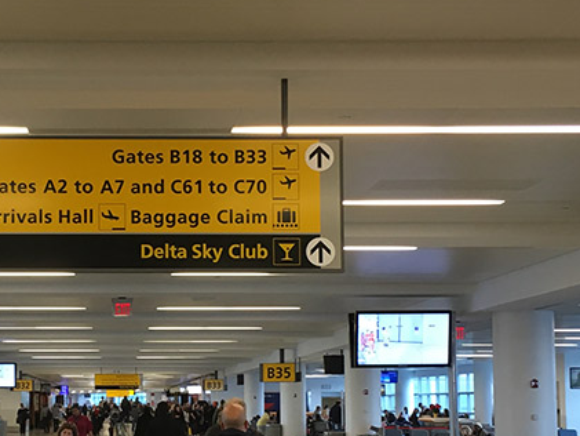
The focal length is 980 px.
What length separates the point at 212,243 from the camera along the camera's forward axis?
5674 mm

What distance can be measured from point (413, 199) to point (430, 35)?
4.99 m

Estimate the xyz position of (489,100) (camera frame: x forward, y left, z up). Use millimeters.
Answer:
(6269, -1166, 684)

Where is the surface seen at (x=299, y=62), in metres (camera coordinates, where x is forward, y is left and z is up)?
(6.07, -0.04, 0.91)

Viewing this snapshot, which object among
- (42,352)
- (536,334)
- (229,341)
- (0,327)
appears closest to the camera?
(536,334)

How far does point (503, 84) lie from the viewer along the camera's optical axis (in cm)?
627

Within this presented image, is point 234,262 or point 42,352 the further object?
point 42,352

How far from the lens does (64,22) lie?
5.59 metres

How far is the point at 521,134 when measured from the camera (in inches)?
335

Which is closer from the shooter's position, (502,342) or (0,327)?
(502,342)

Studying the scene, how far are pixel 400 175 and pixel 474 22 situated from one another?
413 cm

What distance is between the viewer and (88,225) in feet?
18.4

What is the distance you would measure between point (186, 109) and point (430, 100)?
1.47 m

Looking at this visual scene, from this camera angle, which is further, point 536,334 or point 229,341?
point 229,341

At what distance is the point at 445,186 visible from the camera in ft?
34.8

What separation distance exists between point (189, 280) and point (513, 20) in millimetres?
11028

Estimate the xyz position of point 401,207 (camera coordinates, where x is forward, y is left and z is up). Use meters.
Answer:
(11.73, -1.25, 0.10)

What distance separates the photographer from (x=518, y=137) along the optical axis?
8.65 m

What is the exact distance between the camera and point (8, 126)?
6.45 metres

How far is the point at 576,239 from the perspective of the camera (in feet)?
43.1

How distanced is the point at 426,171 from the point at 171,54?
440cm

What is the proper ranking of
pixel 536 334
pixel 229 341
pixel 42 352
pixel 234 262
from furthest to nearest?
pixel 42 352
pixel 229 341
pixel 536 334
pixel 234 262

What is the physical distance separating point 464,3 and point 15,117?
8.93 ft
